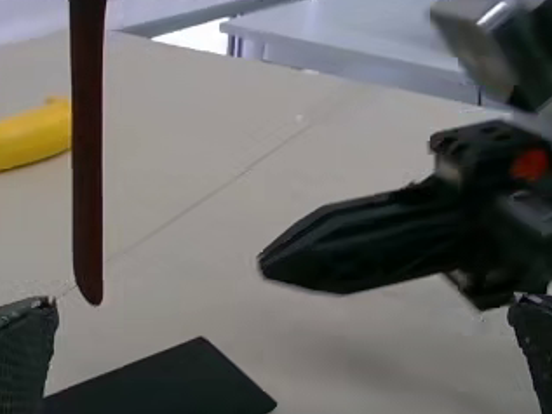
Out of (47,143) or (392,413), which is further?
(47,143)

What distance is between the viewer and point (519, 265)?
23.9cm

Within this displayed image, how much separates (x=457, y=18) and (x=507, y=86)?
0.030m

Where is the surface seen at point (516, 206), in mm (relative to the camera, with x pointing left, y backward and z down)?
(-80, -237, 0)

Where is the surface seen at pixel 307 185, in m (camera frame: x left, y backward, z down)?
(-0.020, -0.499, -0.014)

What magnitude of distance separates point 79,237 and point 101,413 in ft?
0.276

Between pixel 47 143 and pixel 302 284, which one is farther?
pixel 47 143

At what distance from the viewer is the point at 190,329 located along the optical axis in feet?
1.072

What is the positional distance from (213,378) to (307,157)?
0.286m

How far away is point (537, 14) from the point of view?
0.221 metres

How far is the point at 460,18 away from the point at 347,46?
2.846 ft

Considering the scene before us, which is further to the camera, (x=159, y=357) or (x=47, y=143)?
(x=47, y=143)

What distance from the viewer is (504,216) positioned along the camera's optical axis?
0.781ft

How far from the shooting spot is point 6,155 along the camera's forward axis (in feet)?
1.509

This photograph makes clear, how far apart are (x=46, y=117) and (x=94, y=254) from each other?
301 millimetres

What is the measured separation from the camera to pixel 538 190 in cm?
24.4

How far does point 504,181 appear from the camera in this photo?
24.5cm

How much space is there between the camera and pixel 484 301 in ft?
0.873

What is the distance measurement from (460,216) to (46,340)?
0.603 feet

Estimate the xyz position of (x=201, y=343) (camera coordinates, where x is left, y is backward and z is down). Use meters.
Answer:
(0.035, -0.310, 0.063)

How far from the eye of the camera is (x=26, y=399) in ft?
0.284
